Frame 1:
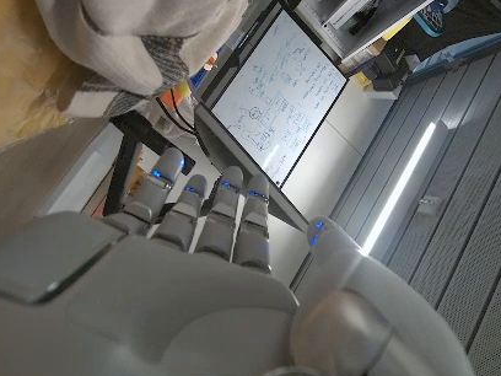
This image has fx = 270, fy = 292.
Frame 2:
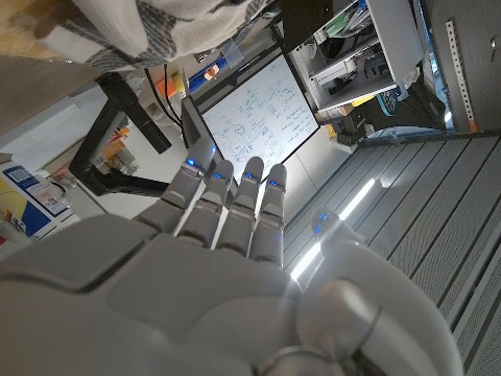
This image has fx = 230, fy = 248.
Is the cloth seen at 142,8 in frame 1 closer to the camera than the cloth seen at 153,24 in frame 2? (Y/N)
Y

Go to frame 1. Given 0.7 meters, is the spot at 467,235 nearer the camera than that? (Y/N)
N

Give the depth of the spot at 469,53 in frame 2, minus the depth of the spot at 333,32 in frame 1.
-0.64 meters

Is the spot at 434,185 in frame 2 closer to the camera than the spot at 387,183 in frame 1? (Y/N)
Y

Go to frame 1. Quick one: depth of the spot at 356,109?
2.52 meters

